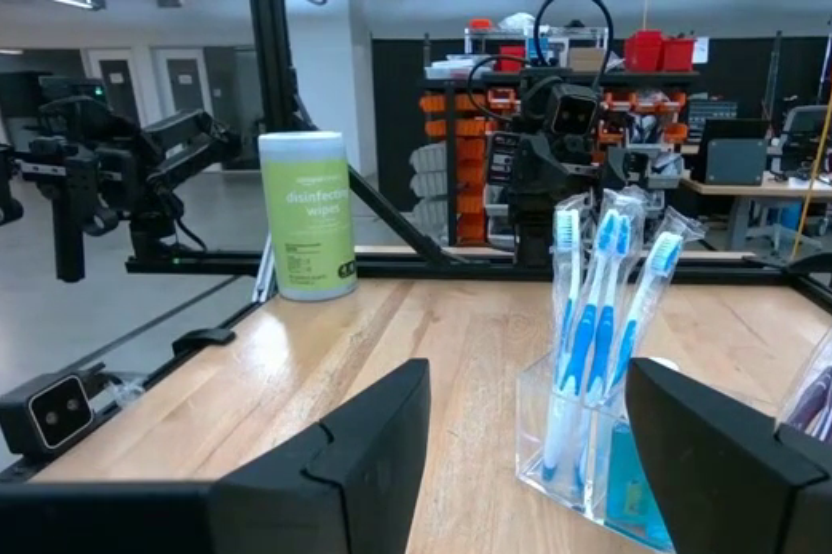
Prompt: How much reach is still needed along the approach axis to get level with the blue-and-white toothbrush at <620, 246>, in centimetres? Just the number.
Response: 23.4

Prompt: does the gripper's pointing line pass within 4 cm of the blue-and-white toothbrush at <620, 246>
Response: No.

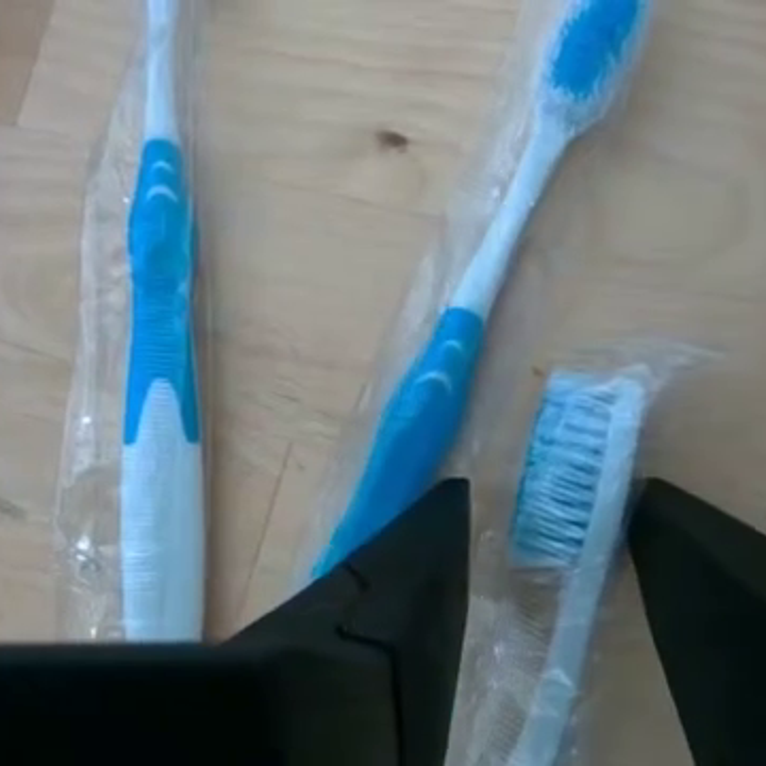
Prompt: How much reach is still needed along the approach axis to get level with the handle at <424, 413>, in centimetres? Just the number.
Response: 1.3

Prompt: does the gripper's pointing line pass within 4.4 cm of the handle at <424, 413>
Response: Yes.

